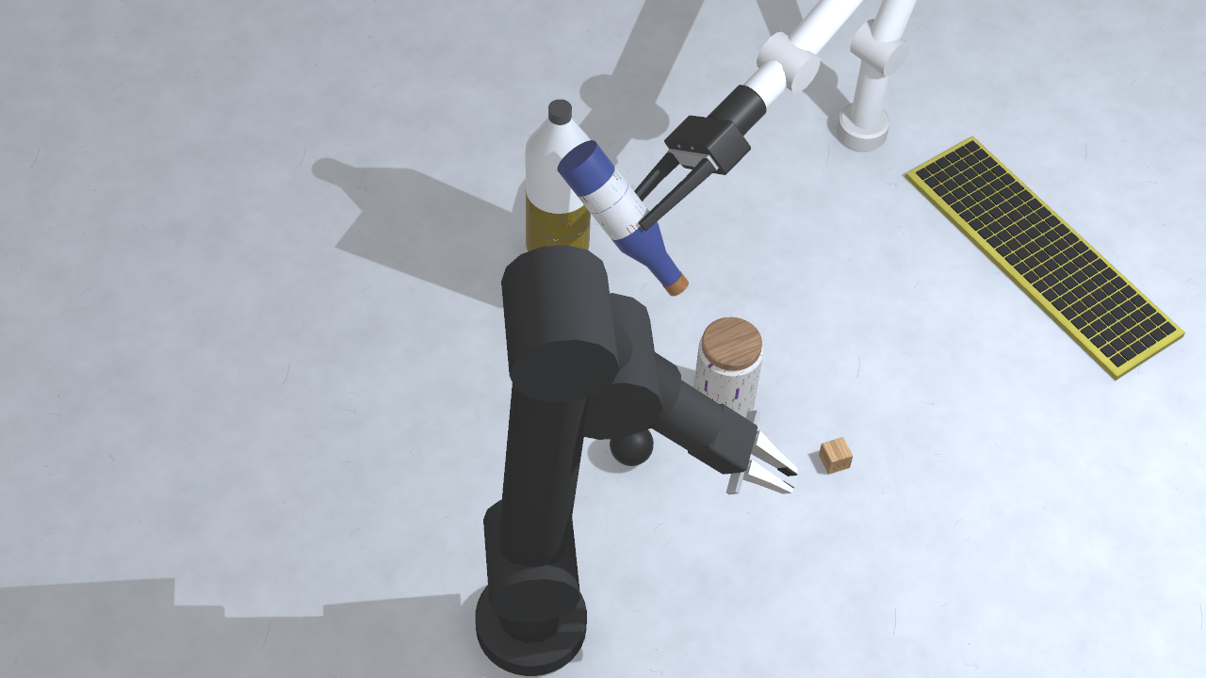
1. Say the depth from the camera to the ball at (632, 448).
7.8 feet
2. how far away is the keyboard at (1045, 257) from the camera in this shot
8.6 feet
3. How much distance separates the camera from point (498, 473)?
7.9 feet
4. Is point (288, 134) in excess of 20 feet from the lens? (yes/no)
no
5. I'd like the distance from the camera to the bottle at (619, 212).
7.7 feet
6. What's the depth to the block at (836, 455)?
7.9 feet
